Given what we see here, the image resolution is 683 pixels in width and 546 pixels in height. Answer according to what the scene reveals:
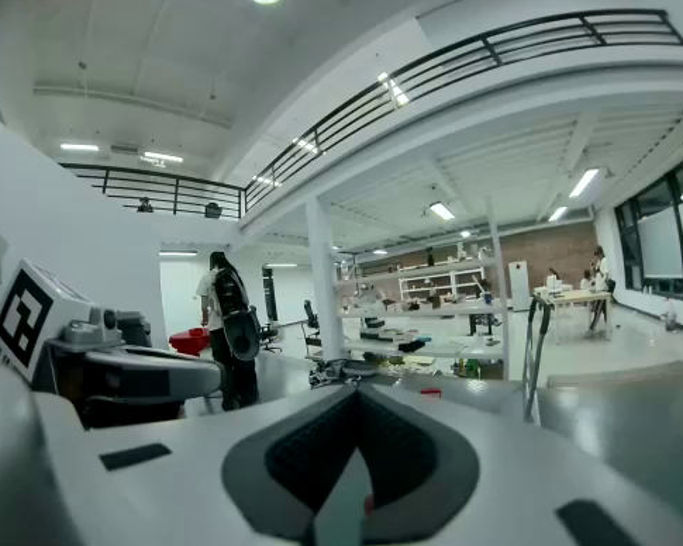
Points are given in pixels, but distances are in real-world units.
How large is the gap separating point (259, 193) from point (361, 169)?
272.5 cm

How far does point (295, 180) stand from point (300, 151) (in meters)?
0.817

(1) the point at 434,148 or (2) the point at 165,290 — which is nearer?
(1) the point at 434,148

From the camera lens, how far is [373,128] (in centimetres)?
206.1

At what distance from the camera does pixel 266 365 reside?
10.416 feet

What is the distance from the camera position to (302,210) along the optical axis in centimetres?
328.7

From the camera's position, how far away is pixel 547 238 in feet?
14.188

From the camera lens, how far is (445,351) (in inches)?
73.16

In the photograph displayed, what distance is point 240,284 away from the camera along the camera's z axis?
6.475ft

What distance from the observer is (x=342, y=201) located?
374.0 centimetres

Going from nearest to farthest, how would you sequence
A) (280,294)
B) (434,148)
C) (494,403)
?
1. (494,403)
2. (434,148)
3. (280,294)

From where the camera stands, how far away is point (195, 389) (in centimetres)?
12.3

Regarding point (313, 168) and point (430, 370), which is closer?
point (430, 370)

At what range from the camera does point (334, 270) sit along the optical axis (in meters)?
2.854

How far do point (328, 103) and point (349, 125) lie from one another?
1.918 m

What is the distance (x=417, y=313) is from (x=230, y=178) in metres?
7.003

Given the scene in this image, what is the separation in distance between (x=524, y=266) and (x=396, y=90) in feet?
18.446

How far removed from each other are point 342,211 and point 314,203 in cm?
124.2

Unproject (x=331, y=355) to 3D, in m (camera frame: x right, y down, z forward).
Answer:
(-0.139, 1.090, 2.694)

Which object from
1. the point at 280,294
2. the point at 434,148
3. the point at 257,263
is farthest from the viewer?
the point at 280,294

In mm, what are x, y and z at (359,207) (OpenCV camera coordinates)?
(348, -1281, 4050)

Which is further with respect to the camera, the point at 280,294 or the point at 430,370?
the point at 280,294

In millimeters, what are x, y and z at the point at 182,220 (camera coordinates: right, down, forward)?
(-3207, -1086, 3735)
